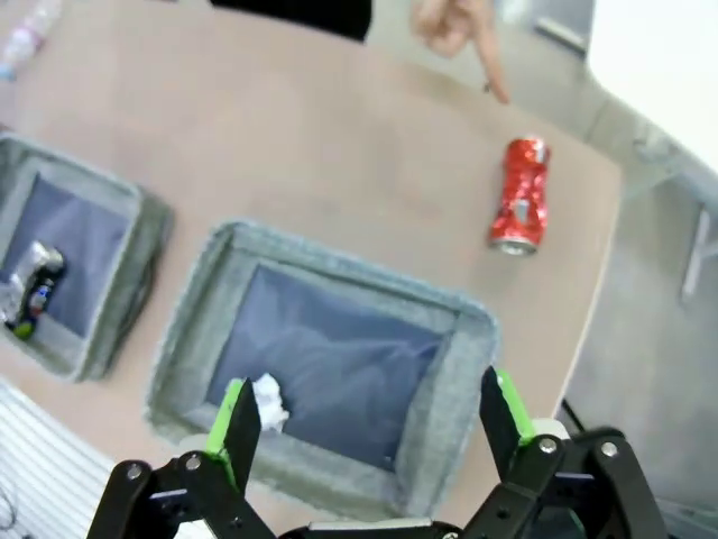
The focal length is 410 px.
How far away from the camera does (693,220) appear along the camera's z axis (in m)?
1.420

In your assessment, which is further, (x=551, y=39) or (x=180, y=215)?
(x=551, y=39)

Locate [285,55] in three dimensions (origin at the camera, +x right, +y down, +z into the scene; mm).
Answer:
(-90, -284, 464)

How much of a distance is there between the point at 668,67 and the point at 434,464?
2.405 feet

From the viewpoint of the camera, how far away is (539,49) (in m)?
1.543

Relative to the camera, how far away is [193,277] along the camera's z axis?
356 millimetres

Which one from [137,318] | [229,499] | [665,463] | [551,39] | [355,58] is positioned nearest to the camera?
[229,499]

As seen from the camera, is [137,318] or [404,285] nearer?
[404,285]

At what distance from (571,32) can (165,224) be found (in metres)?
1.994

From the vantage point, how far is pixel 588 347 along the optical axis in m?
1.335

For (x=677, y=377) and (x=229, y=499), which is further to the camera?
(x=677, y=377)

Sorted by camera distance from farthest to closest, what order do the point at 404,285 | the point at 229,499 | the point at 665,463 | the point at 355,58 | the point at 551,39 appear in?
1. the point at 551,39
2. the point at 665,463
3. the point at 355,58
4. the point at 404,285
5. the point at 229,499

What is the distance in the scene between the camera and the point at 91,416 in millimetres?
405

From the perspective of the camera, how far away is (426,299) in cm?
38.3

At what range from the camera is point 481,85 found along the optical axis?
1.429m

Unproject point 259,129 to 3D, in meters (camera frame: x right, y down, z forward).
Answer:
(-0.114, -0.175, 0.451)

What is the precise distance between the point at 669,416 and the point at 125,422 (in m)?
1.877

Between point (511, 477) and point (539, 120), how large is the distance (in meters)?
0.495

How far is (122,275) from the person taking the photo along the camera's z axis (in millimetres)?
368

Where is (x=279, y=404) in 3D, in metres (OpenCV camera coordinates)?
(-0.075, 0.123, 0.386)

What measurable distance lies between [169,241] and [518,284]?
15.59 inches

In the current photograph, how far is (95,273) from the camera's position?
42.0 centimetres

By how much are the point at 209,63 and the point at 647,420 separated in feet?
5.998
